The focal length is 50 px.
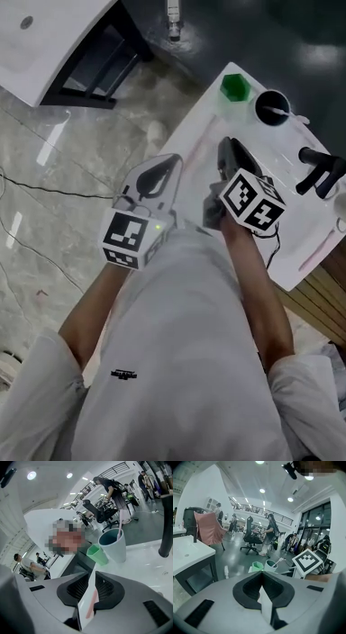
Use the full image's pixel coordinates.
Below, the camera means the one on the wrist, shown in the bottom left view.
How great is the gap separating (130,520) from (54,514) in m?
4.15

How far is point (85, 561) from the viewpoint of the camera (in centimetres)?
117.1

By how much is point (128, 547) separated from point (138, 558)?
0.07m

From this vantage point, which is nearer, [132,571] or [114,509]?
[132,571]

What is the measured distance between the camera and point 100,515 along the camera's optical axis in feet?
3.94

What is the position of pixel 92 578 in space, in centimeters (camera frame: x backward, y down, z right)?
(-21.5, 14.6, 2.7)

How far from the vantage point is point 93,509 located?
1149mm

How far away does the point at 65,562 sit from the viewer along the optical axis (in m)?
0.55

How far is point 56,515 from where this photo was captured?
2983mm

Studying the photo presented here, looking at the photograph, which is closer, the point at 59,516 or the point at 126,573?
the point at 126,573

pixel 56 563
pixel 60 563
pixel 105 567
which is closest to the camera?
pixel 105 567

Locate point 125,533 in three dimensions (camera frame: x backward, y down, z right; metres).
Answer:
(-0.896, -0.314, 0.834)

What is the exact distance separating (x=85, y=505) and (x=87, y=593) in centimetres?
159.2

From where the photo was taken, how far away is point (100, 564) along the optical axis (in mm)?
230

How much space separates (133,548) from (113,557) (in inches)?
4.41

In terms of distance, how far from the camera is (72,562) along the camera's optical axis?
57.3cm

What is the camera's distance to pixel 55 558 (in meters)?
1.36

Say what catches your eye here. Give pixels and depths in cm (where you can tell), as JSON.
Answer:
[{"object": "white counter", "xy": [150, 576]}, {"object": "black faucet", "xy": [167, 528]}, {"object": "toothbrush", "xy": [120, 524]}, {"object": "green cup", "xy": [97, 554], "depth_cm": 18.6}, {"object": "pale teal cup", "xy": [114, 549], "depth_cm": 12.6}]
